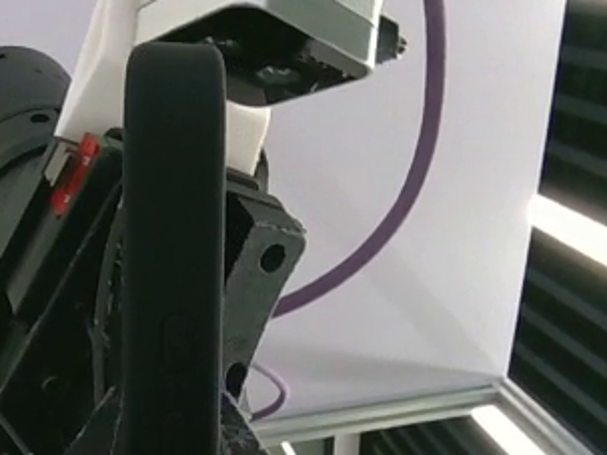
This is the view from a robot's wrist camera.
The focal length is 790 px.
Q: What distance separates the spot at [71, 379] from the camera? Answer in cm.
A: 19.5 centimeters
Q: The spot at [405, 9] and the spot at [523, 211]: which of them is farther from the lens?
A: the spot at [523, 211]
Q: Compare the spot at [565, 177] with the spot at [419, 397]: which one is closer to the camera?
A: the spot at [419, 397]
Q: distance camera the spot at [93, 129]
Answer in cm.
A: 18.9 centimeters
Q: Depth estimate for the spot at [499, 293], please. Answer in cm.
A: 103.0 centimeters
